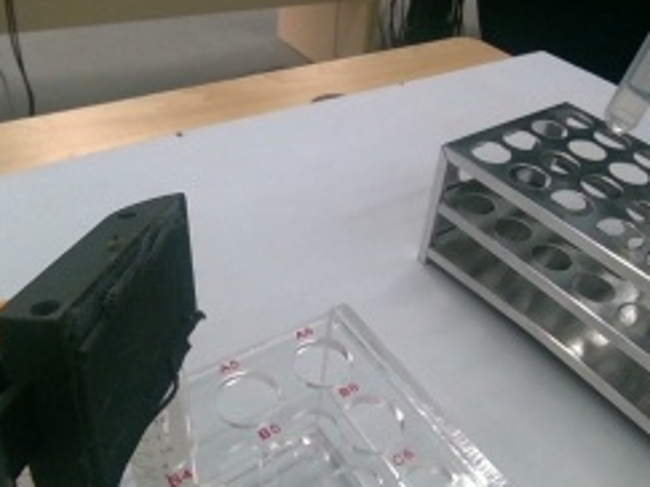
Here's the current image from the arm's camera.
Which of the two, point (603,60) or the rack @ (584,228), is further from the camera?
point (603,60)
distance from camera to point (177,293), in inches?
3.6
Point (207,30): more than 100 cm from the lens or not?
Yes.
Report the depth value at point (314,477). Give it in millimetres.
145
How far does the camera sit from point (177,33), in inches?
90.6
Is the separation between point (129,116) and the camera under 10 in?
No.
